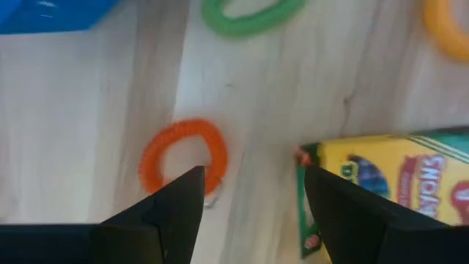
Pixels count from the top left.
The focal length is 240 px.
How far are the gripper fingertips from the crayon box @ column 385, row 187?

approx. 0.078 meters

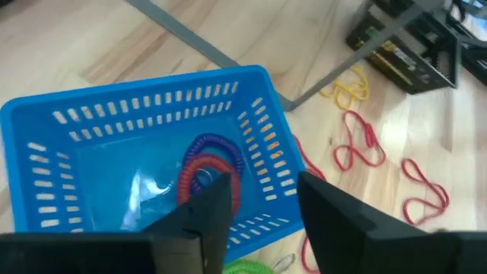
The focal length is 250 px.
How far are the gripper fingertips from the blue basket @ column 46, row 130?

approx. 0.134 meters

